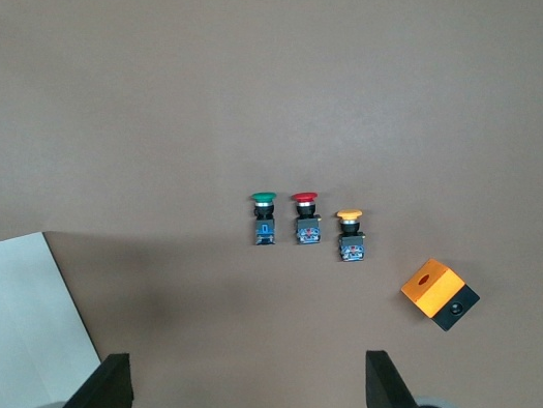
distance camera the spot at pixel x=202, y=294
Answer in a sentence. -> From the look of it, the spot at pixel x=202, y=294 is 66.2 cm from the camera.
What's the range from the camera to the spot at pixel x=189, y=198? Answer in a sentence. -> The scene depth at the spot at pixel x=189, y=198 is 64.9 cm.
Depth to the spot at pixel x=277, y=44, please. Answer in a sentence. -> The camera is separated from the spot at pixel x=277, y=44 by 62.3 cm.
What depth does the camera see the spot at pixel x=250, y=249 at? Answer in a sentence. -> Looking through the camera, the spot at pixel x=250, y=249 is about 65.3 cm away.
